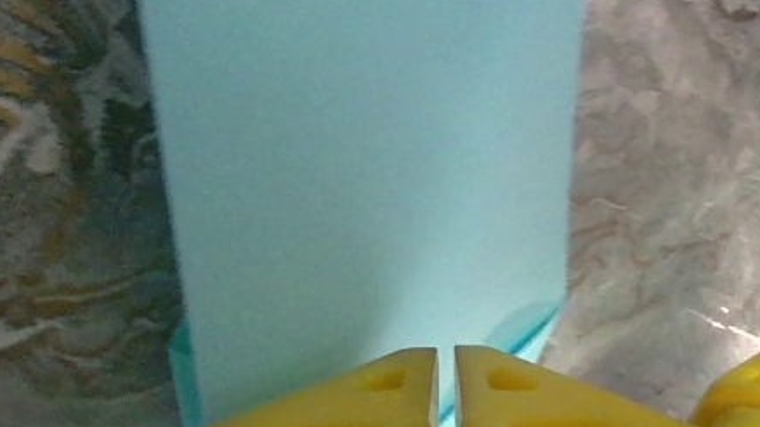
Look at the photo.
Quick sanity check: is the sheet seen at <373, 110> closer than 0.099 meters to the end effector tips?
(A) No
(B) Yes
Answer:
(B) Yes
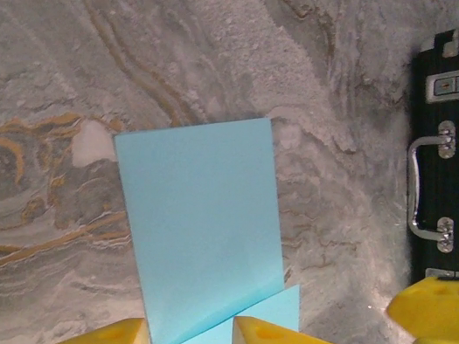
Quick sanity check: is the paper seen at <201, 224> closer than 0.1 meters to the end effector tips?
(A) Yes
(B) No
Answer:
(A) Yes
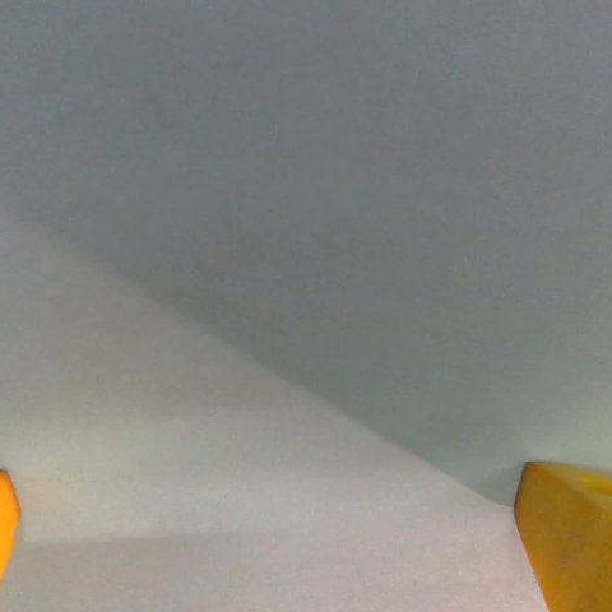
Quick sanity check: is the paper seen at <249, 255> closer than 0.028 meters to the end effector tips?
(A) No
(B) Yes
Answer:
(A) No
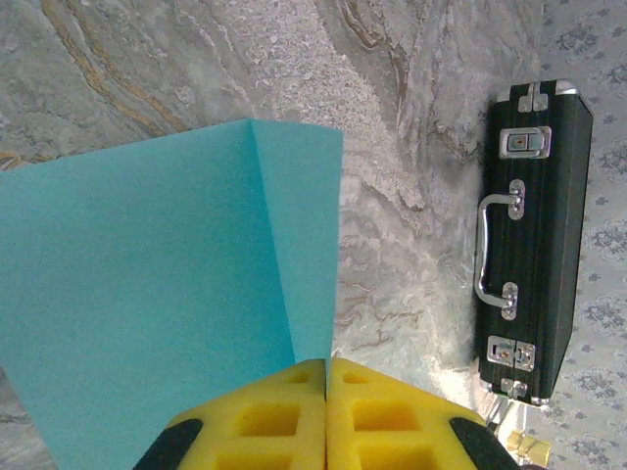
Quick sanity check: is the case seen at <529, 235> closer than 0.7 meters to the end effector tips?
(A) Yes
(B) No
Answer:
(A) Yes
